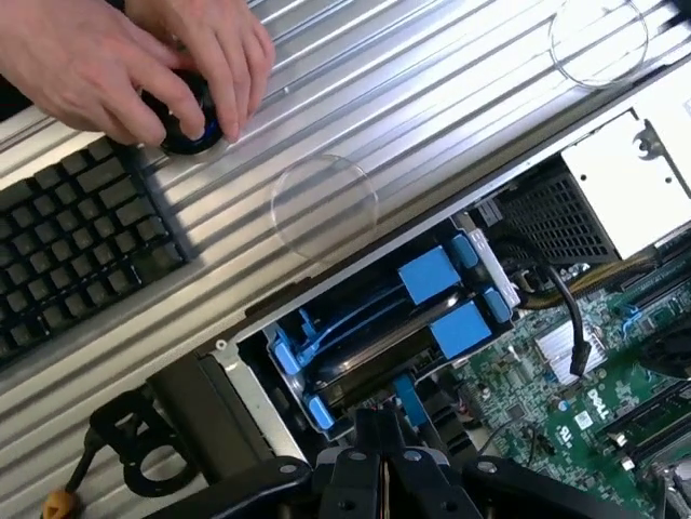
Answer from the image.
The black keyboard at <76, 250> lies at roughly 337 millimeters from the camera.
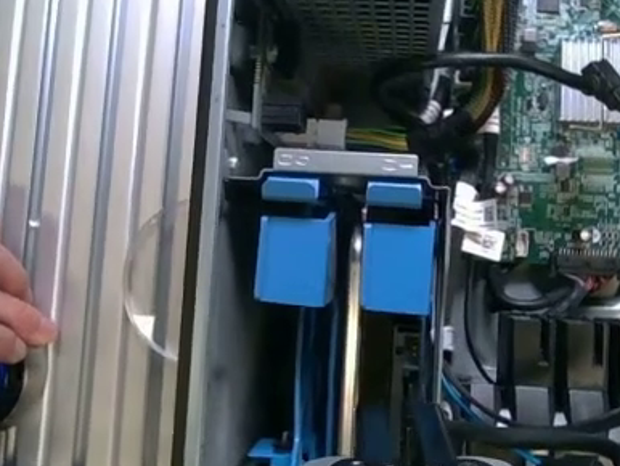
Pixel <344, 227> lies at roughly 203 millimeters from the camera.
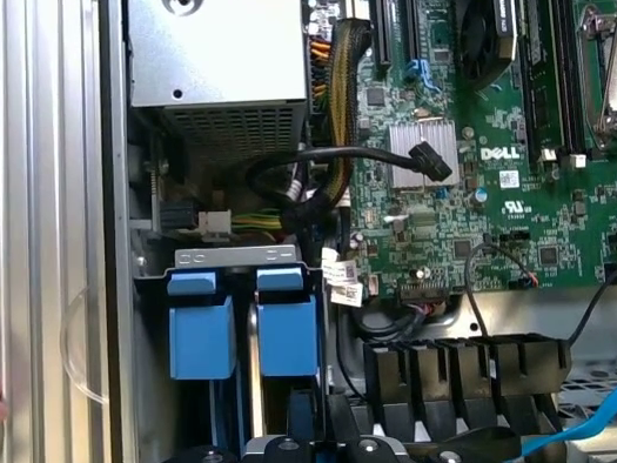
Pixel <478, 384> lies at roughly 234 millimeters from the camera.
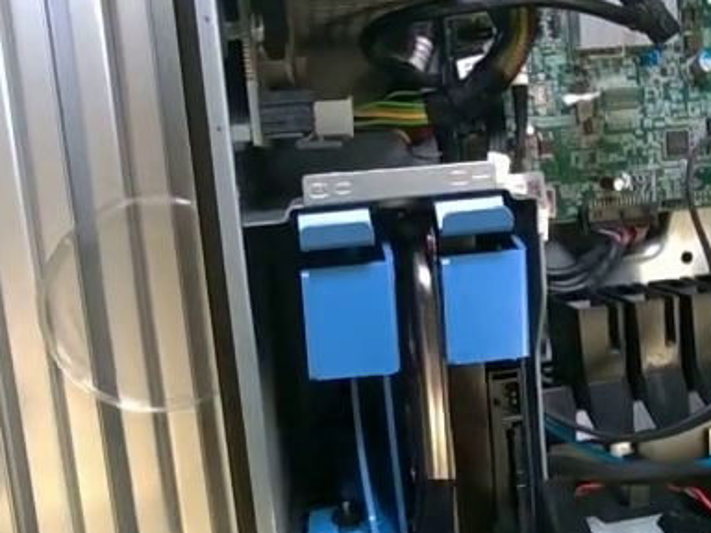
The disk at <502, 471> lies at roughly 182 millimeters from the camera.
